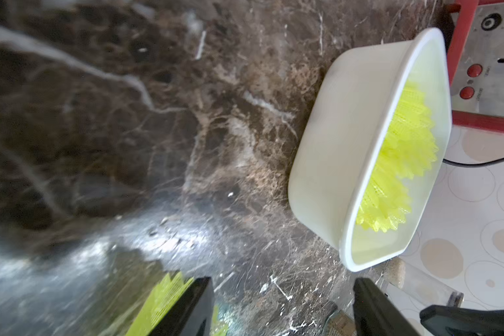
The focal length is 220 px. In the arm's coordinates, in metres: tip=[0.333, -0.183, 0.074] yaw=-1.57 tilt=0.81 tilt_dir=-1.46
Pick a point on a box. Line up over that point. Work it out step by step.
Box: at (331, 137)
Spot straight below the gripper: (208, 222)
Gap right in the picture ≈ 0.074 m
Gap up in the picture ≈ 0.042 m
Picture right, in the arm's axes = (cos(yaw), sin(yaw)) = (cos(-1.57), sin(-1.57)) = (0.001, -1.000)
Picture up, in the arm's axes = (-sin(yaw), cos(yaw)) = (1.000, 0.001)
Move = gap right × picture right + gap up × picture up = 0.074 × (0.001, -1.000) + 0.042 × (1.000, 0.001) = (0.042, -0.074) m
Target = tip + move = (0.333, -0.183) + (0.042, -0.074) = (0.375, -0.257) m
Length of the move = √(0.042² + (-0.074)²) = 0.085 m
Lined up to begin with (within 0.02 m)? 0.085 ≥ 0.02, so no
